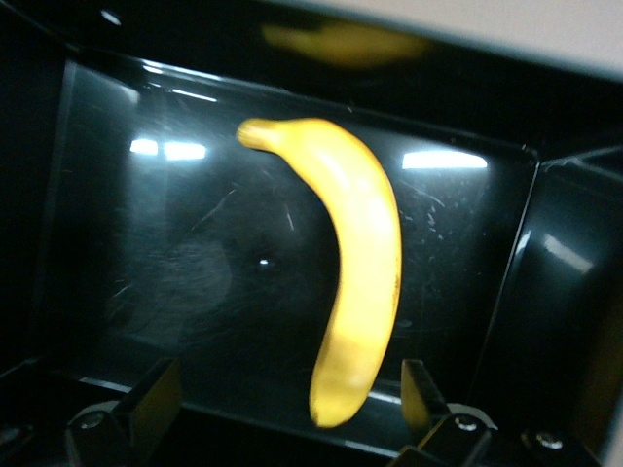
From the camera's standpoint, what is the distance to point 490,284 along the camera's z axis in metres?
0.238

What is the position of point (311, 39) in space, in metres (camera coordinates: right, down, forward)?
(-0.002, -0.083, 0.157)

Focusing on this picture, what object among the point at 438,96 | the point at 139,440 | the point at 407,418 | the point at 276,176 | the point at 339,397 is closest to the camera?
the point at 139,440

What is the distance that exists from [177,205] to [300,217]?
3.12 inches

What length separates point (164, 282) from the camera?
0.809ft

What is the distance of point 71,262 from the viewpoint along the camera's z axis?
0.248 metres

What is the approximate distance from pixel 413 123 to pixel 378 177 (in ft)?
0.183

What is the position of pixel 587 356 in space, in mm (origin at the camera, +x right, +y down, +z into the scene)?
(125, 54, 171)

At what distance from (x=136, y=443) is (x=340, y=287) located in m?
0.122

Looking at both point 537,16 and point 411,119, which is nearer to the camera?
point 537,16

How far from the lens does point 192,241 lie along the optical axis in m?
0.244

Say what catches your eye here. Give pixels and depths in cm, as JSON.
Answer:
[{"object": "banana", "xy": [365, 253], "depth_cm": 19.9}, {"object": "glossy box floor", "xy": [176, 272], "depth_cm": 24.6}]

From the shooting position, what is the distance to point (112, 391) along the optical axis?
25.1 cm

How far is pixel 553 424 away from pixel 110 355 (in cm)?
26.4

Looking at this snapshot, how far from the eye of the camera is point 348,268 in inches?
8.01

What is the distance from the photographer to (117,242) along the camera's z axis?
24.6 cm

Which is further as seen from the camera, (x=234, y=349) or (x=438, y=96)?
(x=234, y=349)

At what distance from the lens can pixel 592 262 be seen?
0.589 ft
